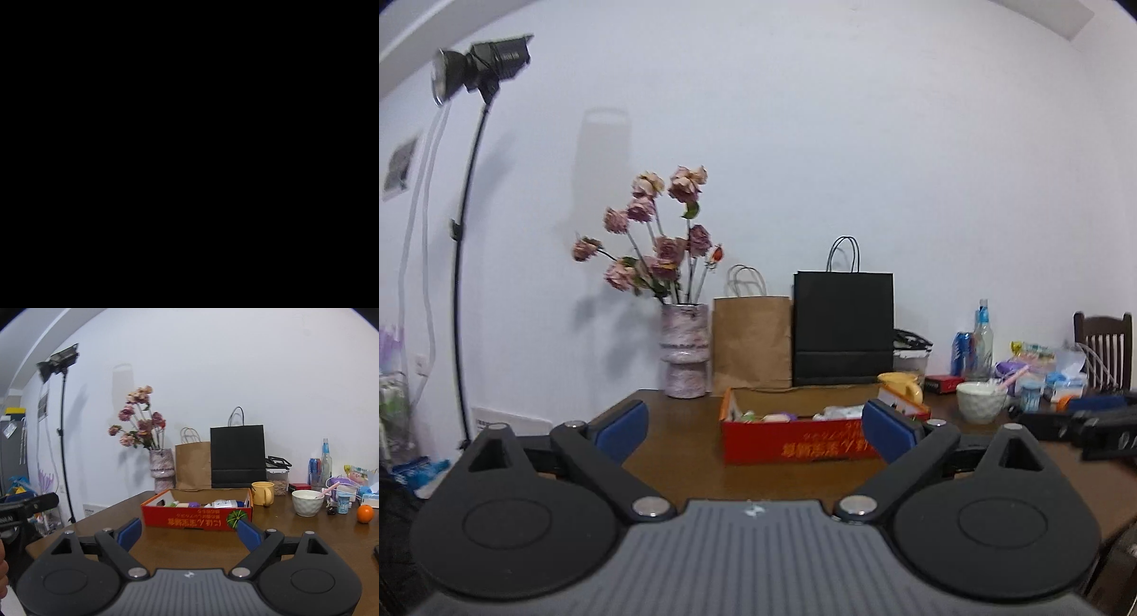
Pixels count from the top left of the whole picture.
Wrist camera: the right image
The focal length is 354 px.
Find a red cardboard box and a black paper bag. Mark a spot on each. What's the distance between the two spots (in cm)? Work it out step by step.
Red cardboard box: at (796, 443), depth ≈ 49.4 cm
Black paper bag: at (843, 327), depth ≈ 86.6 cm
Gap in the image plane ≈ 22.5 cm
Depth gap = 86.6 − 49.4 = 37.2 cm
Distance = √(gap in the image plane² + depth gap²) = √(22.5² + 37.2²) = 43.5 cm
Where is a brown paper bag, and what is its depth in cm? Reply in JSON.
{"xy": [751, 342], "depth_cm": 91.9}
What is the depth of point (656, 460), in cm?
49.7
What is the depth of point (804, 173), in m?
0.97
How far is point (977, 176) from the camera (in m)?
0.95
